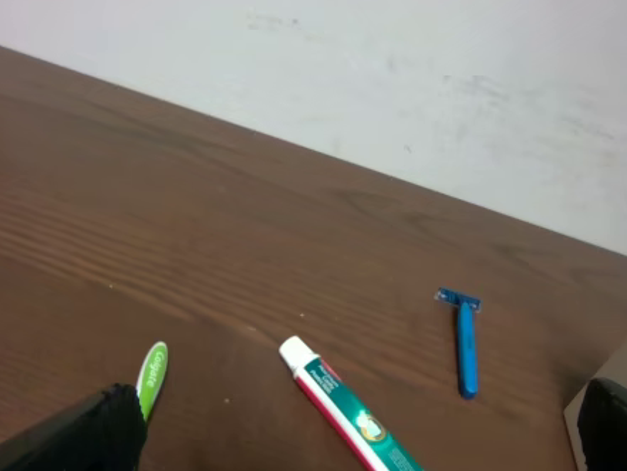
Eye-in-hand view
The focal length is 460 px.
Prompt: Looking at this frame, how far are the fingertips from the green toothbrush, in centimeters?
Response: Roughly 20.5 centimetres

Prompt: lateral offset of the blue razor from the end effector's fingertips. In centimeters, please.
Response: Right 10.3 centimetres

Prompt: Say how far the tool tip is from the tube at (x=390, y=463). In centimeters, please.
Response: Roughly 18.3 centimetres

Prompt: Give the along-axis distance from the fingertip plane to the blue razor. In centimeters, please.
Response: Roughly 27.0 centimetres

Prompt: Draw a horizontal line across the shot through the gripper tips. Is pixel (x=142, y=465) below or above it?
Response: Below

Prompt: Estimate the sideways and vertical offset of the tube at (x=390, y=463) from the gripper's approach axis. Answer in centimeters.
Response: Right 2.2 centimetres / down 14.9 centimetres

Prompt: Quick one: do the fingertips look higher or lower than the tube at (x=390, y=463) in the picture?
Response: Higher

